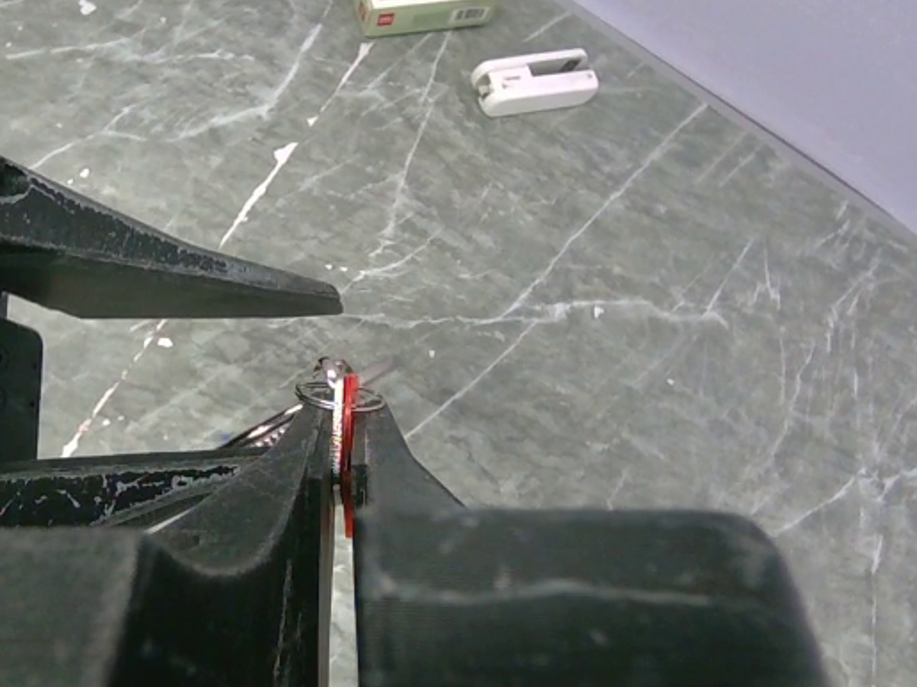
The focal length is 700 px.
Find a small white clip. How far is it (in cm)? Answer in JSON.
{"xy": [545, 80], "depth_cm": 55.3}
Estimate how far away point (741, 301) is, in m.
0.571
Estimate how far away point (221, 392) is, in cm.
44.1
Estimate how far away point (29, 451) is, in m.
0.175
